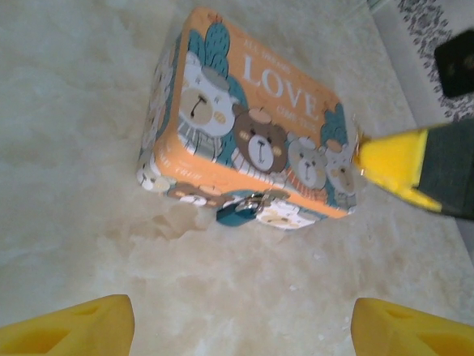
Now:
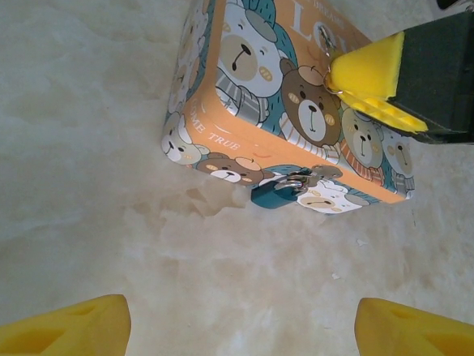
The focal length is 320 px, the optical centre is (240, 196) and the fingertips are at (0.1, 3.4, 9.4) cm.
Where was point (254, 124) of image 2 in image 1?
[210, 160]
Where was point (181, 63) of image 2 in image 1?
[152, 106]
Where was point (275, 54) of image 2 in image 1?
[228, 101]
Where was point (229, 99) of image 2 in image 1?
[188, 141]
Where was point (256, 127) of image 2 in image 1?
[211, 162]
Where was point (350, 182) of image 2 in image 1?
[299, 202]
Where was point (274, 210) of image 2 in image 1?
[235, 229]
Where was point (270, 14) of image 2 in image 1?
[223, 68]
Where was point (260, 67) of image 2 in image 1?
[215, 113]
